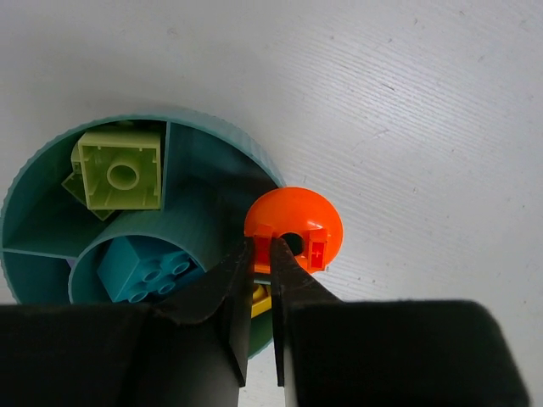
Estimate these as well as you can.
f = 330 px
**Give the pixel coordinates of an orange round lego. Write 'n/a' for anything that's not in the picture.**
288,212

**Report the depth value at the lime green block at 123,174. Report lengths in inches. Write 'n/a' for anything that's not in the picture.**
The lime green block at 123,174 is at a depth of 5.9 inches.

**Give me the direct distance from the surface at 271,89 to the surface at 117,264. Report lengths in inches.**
Measured point to point, the surface at 271,89 and the surface at 117,264 are 6.0 inches apart.

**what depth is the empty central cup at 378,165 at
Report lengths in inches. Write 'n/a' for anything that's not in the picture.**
n/a

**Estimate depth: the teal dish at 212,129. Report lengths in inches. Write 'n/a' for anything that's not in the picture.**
Seen from the camera, the teal dish at 212,129 lies at a depth of 5.9 inches.

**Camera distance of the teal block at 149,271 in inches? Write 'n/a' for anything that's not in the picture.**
The z-distance from the camera to the teal block at 149,271 is 5.6 inches.

